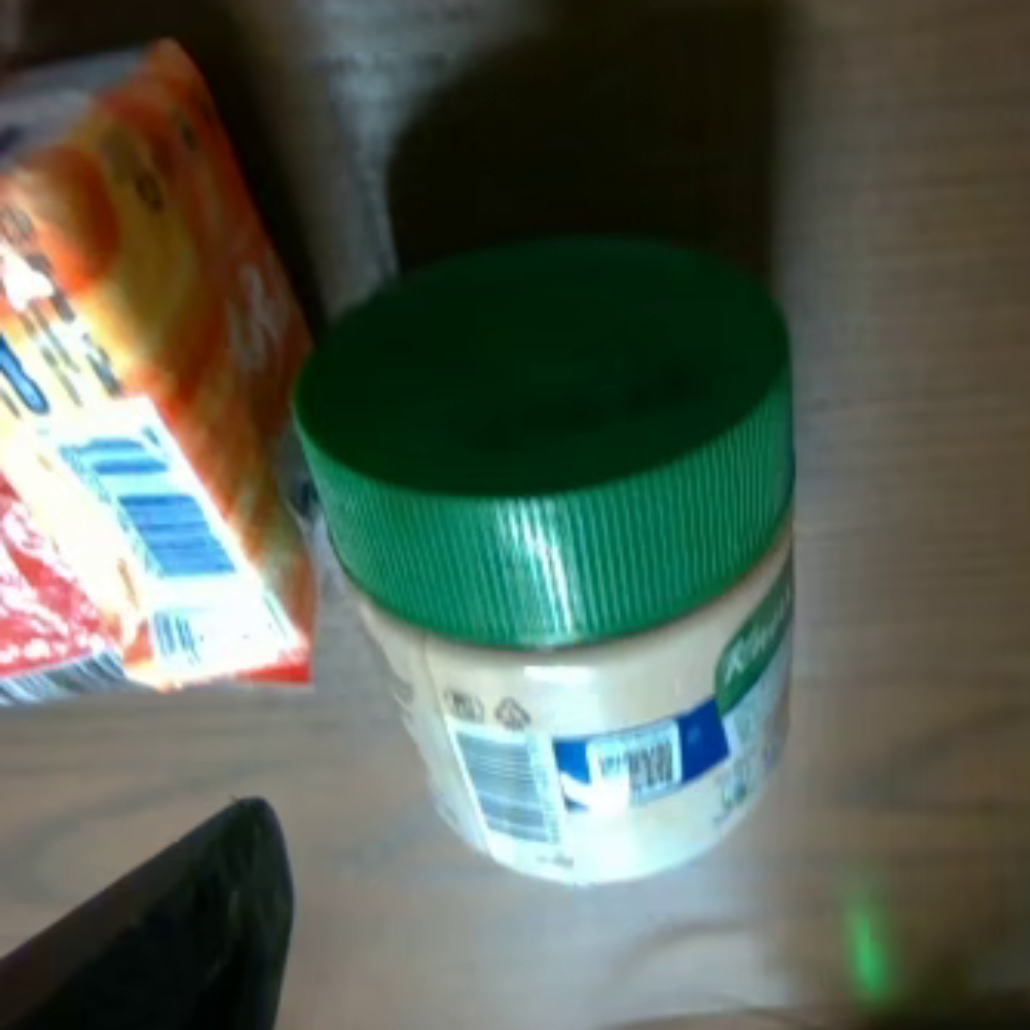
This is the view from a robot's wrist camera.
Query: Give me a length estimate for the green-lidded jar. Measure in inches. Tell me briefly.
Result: Maybe 3.9 in.
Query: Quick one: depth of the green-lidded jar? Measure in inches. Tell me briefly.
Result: It's 4.9 in away.
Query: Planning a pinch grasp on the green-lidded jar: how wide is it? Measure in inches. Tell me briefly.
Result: 2.3 in, roughly.
